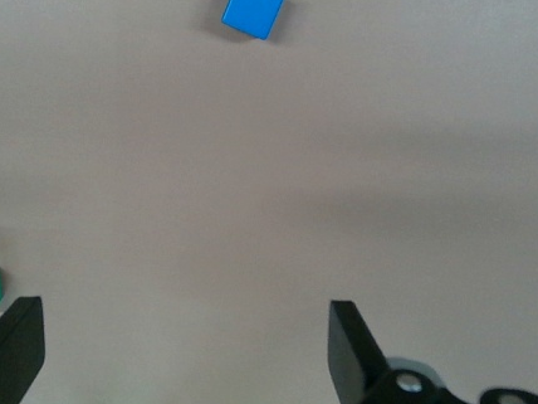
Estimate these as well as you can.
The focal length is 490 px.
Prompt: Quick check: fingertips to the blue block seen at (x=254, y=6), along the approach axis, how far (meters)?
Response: 0.340 m.

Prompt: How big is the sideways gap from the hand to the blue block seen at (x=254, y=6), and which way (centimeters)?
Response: Right 4.5 cm.

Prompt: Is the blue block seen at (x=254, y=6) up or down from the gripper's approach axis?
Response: Up.

